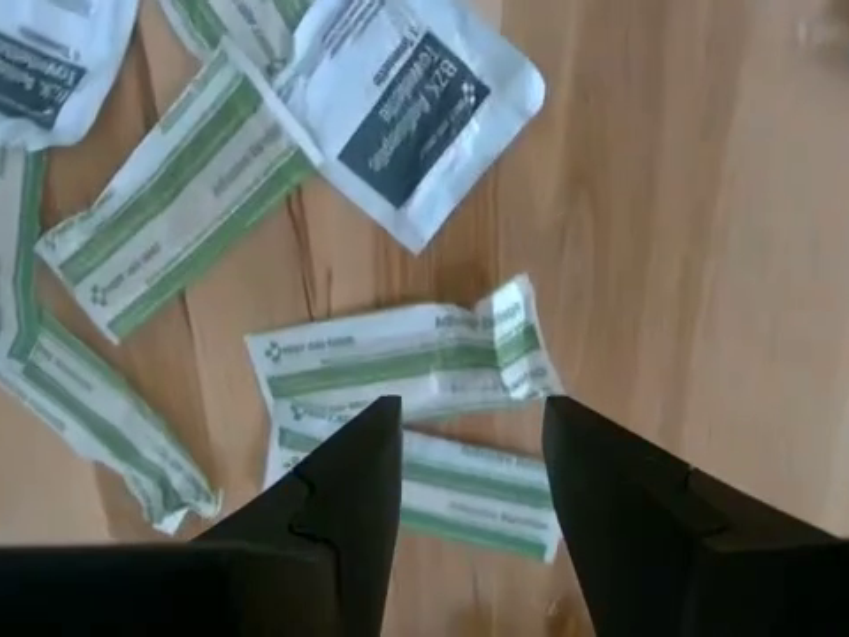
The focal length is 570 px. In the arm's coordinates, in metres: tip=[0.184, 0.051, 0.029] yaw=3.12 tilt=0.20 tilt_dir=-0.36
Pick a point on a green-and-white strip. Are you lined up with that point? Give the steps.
Green-and-white strip: pixel (216, 165)
Spot straight below the gripper: (500, 340)
Gap right in the picture ≈ -0.074 m
Gap up in the picture ≈ 0.044 m
Picture right, in the arm's axes = (cos(yaw), sin(yaw)) = (cos(3.12), sin(3.12)) = (-1.000, 0.022)
Picture up, in the arm's axes = (-sin(yaw), cos(yaw)) = (-0.022, -1.000)
Move = gap right × picture right + gap up × picture up = -0.074 × (-1.000, 0.022) + 0.044 × (-0.022, -1.000) = (0.073, -0.046) m
Goal = tip + move = (0.184, 0.051) + (0.073, -0.046) = (0.257, 0.005) m
Distance to move = √(0.073² + (-0.046)²) = 0.086 m
Lined up (within 0.02 m)? 0.086 ≥ 0.02, so no
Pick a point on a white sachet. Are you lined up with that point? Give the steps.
White sachet: pixel (20, 59)
Spot straight below the gripper: (500, 340)
Gap right in the picture ≈ -0.124 m
Gap up in the picture ≈ 0.070 m
Picture right, in the arm's axes = (cos(yaw), sin(yaw)) = (cos(3.12), sin(3.12)) = (-1.000, 0.022)
Picture up, in the arm's axes = (-sin(yaw), cos(yaw)) = (-0.022, -1.000)
Move = gap right × picture right + gap up × picture up = -0.124 × (-1.000, 0.022) + 0.070 × (-0.022, -1.000) = (0.122, -0.073) m
Goal = tip + move = (0.184, 0.051) + (0.122, -0.073) = (0.306, -0.022) m
Distance to move = √(0.122² + (-0.073)²) = 0.142 m
Lined up (within 0.02 m)? 0.142 ≥ 0.02, so no
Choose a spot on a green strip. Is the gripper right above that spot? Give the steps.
Green strip: pixel (283, 179)
Spot straight below the gripper: (500, 340)
Gap right in the picture ≈ -0.056 m
Gap up in the picture ≈ 0.041 m
Picture right, in the arm's axes = (cos(yaw), sin(yaw)) = (cos(3.12), sin(3.12)) = (-1.000, 0.022)
Picture up, in the arm's axes = (-sin(yaw), cos(yaw)) = (-0.022, -1.000)
Move = gap right × picture right + gap up × picture up = -0.056 × (-1.000, 0.022) + 0.041 × (-0.022, -1.000) = (0.055, -0.042) m
Goal = tip + move = (0.184, 0.051) + (0.055, -0.042) = (0.239, 0.009) m
Distance to move = √(0.055² + (-0.042)²) = 0.069 m
Lined up (within 0.02 m)? 0.069 ≥ 0.02, so no
